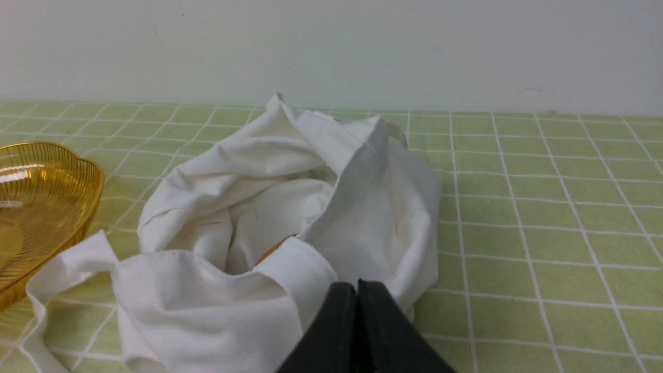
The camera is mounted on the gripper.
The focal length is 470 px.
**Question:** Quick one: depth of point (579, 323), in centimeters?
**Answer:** Approximately 30.0 centimeters.

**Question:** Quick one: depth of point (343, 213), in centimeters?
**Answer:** Approximately 27.7 centimeters.

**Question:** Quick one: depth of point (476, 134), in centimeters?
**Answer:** Approximately 51.2 centimeters.

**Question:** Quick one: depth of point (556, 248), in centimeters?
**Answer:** Approximately 35.9 centimeters.

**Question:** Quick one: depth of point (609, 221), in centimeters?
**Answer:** Approximately 38.3 centimeters.

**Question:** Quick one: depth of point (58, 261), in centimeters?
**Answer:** Approximately 32.1 centimeters.

